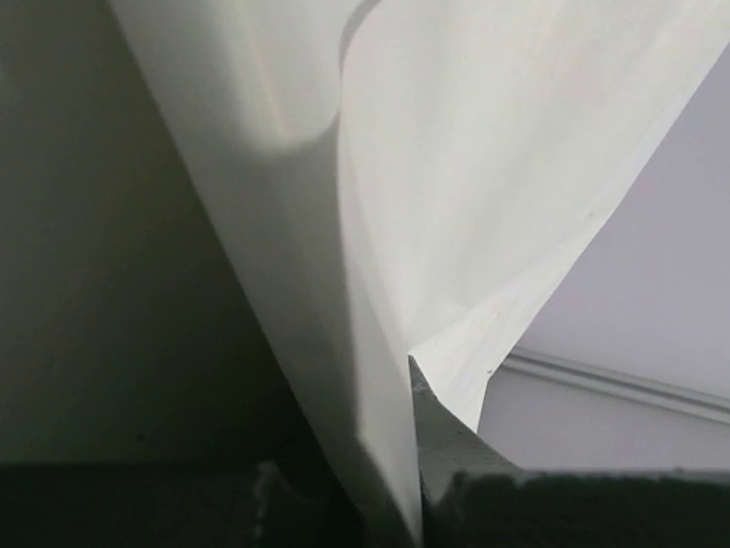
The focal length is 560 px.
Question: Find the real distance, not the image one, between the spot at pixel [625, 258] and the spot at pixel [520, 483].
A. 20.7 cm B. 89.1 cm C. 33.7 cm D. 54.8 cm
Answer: D

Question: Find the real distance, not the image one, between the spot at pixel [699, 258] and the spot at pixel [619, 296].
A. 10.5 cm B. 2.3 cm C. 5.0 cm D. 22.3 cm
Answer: A

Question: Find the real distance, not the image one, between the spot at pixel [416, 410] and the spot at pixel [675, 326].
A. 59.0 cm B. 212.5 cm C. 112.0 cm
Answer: A

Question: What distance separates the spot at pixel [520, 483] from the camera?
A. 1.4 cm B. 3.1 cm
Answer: B

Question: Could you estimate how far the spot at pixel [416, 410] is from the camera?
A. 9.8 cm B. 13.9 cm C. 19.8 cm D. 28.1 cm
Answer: A

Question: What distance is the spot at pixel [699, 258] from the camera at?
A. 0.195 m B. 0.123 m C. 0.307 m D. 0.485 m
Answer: D

